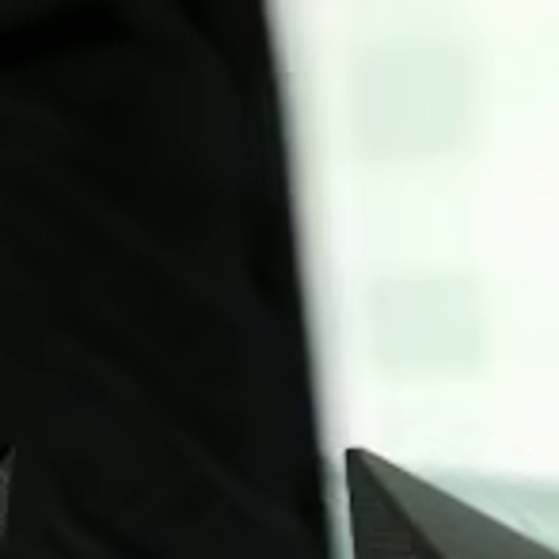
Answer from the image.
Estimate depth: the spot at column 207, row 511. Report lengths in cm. 36.7
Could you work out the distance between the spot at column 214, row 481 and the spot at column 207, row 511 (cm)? 1.6
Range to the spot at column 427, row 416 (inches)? 12.8
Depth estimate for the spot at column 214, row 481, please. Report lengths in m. 0.362
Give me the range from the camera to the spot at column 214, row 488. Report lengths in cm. 36.3
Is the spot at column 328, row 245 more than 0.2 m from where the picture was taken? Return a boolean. True
